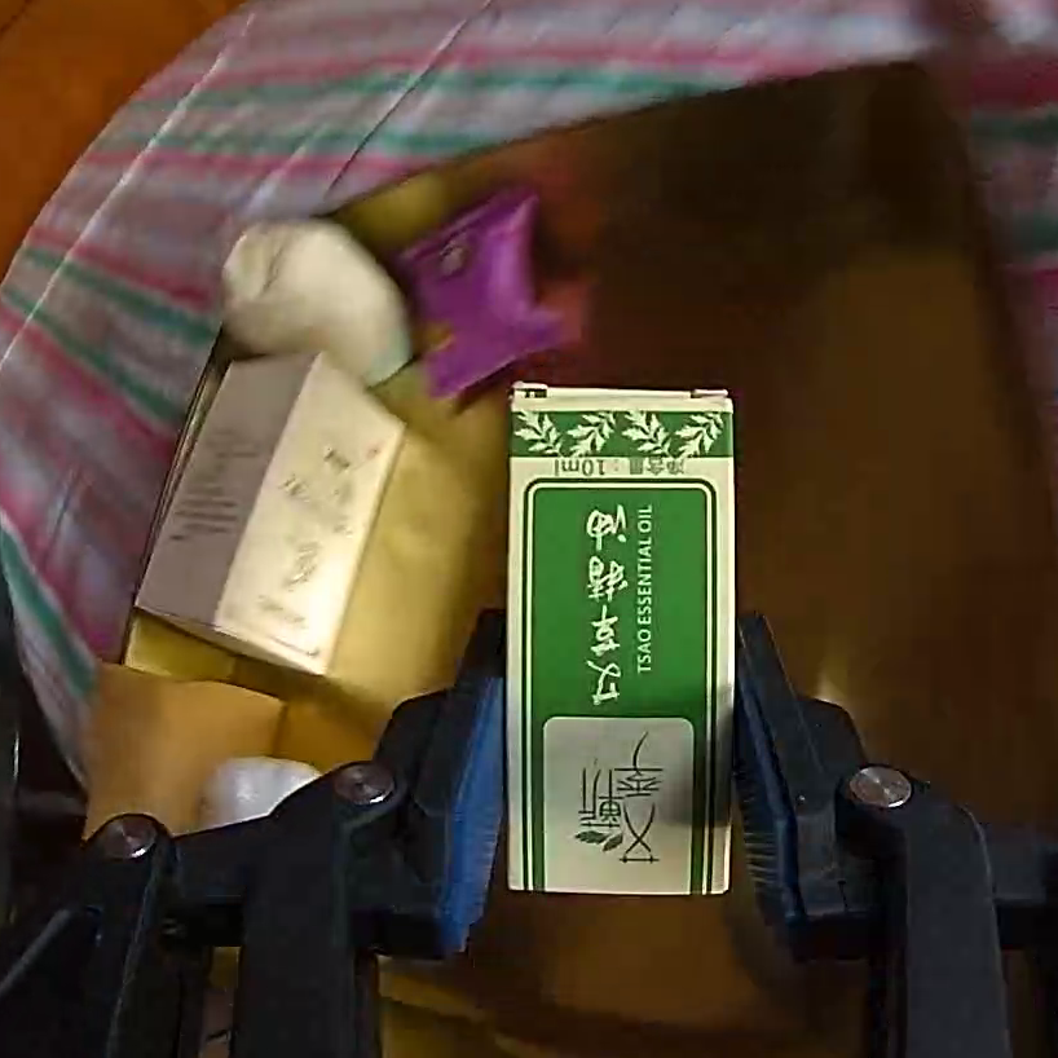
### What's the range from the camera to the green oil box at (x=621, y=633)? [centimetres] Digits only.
10.1

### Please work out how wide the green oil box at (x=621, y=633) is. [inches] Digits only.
1.1

